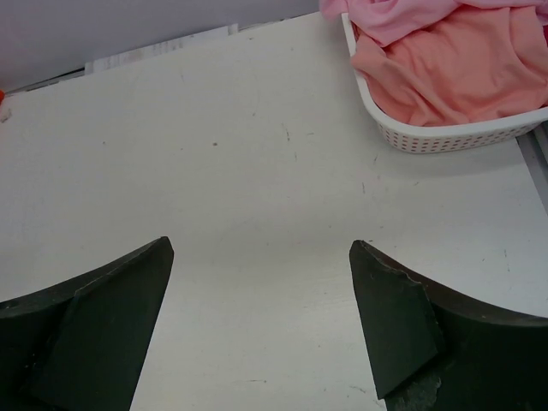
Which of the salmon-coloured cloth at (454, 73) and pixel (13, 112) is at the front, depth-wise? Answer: the salmon-coloured cloth at (454, 73)
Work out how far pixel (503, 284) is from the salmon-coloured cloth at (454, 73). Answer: 23.5 cm
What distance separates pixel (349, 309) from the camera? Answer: 38.2 cm
